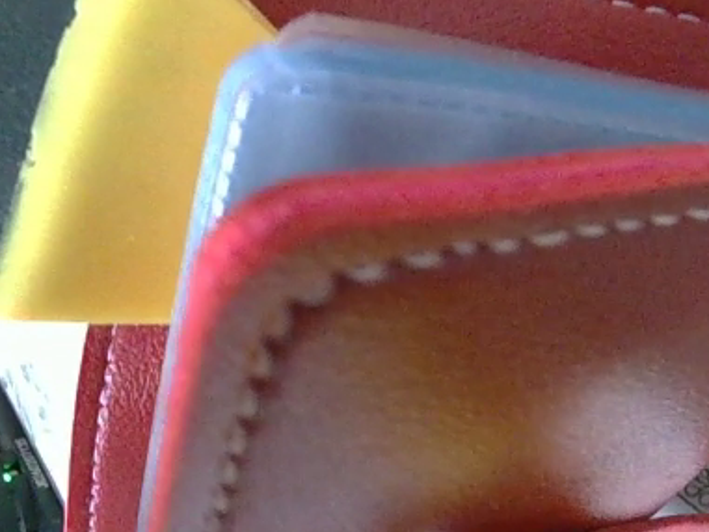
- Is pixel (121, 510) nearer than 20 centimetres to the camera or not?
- yes
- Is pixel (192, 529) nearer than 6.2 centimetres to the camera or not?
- yes
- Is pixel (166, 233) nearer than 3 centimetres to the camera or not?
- no
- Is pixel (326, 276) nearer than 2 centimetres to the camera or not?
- no
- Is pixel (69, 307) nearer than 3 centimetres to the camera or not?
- no
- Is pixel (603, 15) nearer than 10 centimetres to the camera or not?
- yes
